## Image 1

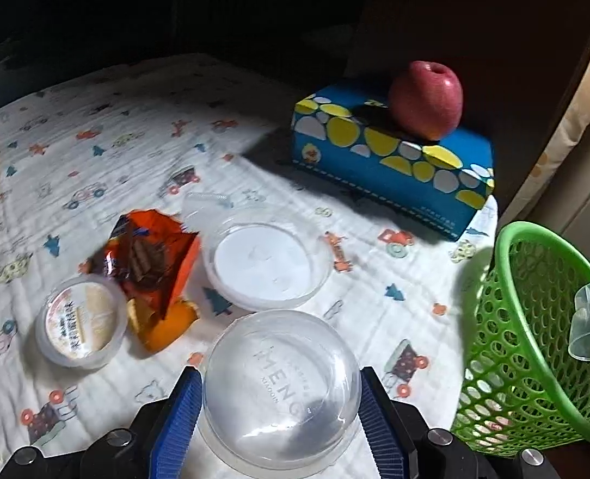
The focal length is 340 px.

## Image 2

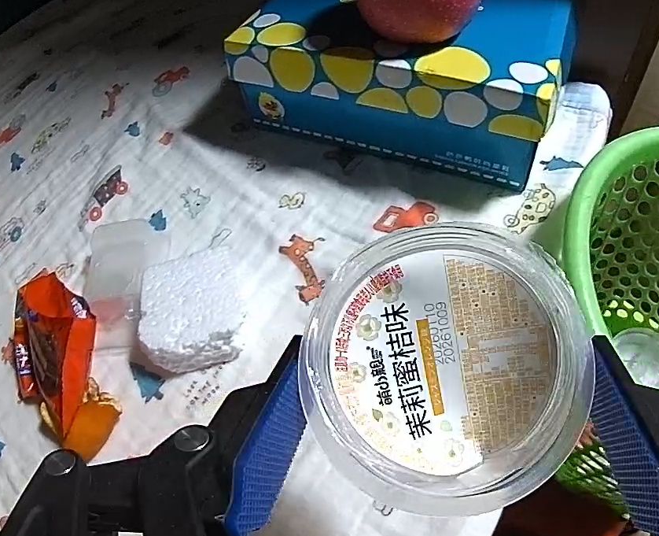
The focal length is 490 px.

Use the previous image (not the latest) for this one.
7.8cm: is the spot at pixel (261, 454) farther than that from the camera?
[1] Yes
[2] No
1
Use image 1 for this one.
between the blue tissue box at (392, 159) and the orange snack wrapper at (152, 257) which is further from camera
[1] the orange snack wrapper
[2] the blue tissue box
2
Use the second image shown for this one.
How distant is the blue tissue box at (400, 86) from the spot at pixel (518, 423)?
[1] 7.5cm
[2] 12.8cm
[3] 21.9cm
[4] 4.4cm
3
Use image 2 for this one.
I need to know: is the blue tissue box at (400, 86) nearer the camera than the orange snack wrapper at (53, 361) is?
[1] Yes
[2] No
2
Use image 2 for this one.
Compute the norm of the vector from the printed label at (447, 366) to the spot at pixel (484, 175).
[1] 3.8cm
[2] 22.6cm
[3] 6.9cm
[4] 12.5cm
2
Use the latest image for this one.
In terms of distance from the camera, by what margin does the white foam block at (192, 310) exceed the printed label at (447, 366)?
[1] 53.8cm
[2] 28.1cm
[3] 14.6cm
3
